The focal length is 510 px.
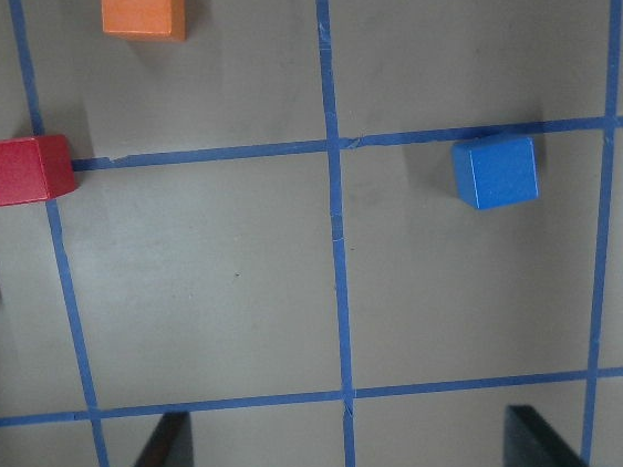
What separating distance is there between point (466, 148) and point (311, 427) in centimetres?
29.9

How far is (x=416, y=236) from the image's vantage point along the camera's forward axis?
0.46m

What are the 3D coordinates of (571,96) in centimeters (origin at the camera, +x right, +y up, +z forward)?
(21.8, 11.4, 43.2)

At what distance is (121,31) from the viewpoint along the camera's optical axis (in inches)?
14.39

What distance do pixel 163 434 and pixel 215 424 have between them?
39.6 centimetres

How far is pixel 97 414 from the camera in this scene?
492mm

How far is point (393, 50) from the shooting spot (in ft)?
1.38

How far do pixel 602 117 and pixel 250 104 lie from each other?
0.976 feet

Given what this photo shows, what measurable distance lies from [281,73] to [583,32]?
249 millimetres

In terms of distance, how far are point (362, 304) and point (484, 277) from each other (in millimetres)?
113

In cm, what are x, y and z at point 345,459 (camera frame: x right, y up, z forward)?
(3.4, -22.5, 51.2)

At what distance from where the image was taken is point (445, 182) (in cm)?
44.7

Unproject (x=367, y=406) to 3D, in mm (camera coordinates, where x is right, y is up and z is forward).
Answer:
(54, -167, 498)

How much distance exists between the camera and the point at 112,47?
41.3 centimetres

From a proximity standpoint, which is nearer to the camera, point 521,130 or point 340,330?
point 521,130

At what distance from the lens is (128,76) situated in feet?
1.37

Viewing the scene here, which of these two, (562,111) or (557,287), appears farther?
(557,287)

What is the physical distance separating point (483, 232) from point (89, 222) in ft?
1.14

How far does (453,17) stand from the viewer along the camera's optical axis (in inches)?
16.33

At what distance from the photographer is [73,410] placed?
0.49 metres

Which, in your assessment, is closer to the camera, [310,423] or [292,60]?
[292,60]
